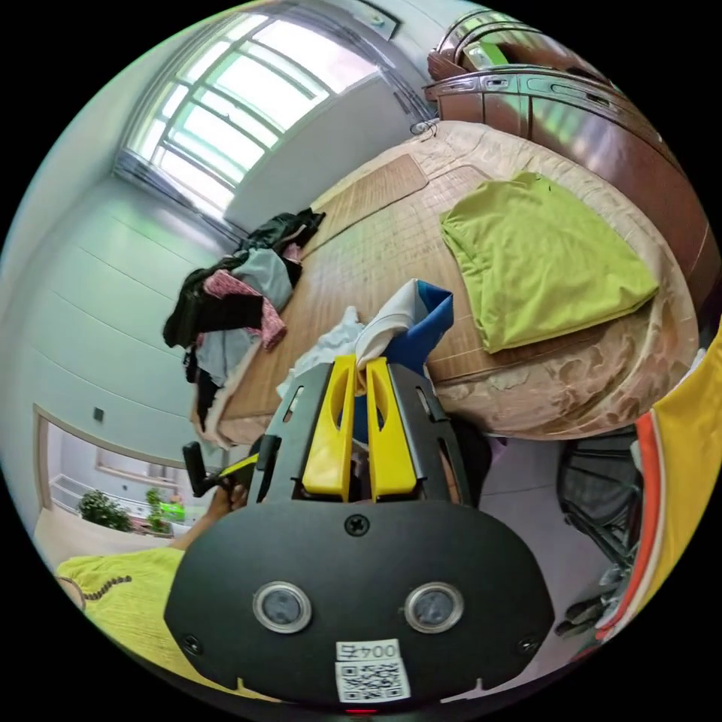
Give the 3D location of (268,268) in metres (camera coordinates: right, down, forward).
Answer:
(-0.450, -0.473, 0.890)

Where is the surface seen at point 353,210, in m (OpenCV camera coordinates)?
(-0.044, -0.796, 0.901)

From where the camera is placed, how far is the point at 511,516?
577mm

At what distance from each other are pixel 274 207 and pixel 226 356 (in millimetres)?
2221

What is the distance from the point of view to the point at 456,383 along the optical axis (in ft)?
1.11

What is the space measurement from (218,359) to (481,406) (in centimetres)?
115.1

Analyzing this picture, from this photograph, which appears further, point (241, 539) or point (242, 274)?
point (242, 274)

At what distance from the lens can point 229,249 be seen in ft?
7.96

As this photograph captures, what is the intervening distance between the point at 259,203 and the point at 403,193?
2305 mm

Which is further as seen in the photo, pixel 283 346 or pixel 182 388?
pixel 182 388

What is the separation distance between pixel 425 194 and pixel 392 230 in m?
0.22

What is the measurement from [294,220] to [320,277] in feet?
2.06

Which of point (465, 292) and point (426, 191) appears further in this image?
point (426, 191)

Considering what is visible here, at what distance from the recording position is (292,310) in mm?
838

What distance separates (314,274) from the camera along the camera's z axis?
84.5 cm

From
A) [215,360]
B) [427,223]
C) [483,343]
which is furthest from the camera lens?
[215,360]

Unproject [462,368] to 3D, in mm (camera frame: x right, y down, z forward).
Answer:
(175, 4, 340)

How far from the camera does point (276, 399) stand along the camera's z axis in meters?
0.65

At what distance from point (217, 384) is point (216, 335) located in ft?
0.90

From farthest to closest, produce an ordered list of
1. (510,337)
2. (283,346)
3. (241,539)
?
(283,346)
(510,337)
(241,539)

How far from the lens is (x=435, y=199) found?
56.3cm

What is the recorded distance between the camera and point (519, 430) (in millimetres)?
330

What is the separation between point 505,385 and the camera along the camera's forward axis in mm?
288
